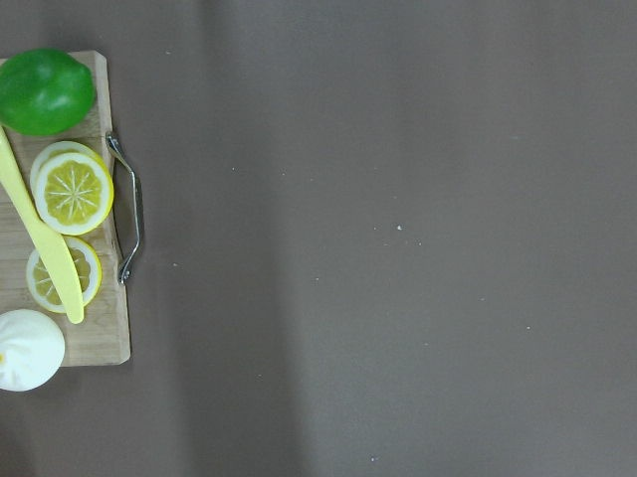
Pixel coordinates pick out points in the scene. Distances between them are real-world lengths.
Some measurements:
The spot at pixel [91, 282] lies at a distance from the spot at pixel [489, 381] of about 31.3 cm.
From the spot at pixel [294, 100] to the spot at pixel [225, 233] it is 11.5 cm.
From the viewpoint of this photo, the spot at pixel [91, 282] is 34.8 cm away.
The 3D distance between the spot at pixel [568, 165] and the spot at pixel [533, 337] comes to 13.3 cm.
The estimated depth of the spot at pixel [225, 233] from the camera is 36.1 cm.
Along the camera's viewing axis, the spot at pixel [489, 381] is 35.6 cm out.
